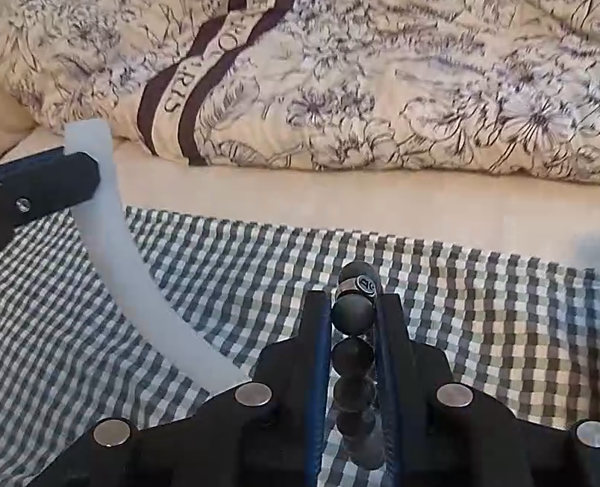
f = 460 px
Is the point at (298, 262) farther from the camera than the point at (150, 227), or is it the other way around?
the point at (150, 227)

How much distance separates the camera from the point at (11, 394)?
roughly 392 millimeters

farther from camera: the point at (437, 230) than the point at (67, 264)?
no

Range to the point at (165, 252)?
roughly 504 millimeters

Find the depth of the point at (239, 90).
roughly 609 millimeters

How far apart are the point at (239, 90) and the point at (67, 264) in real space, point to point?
roughly 326 millimeters

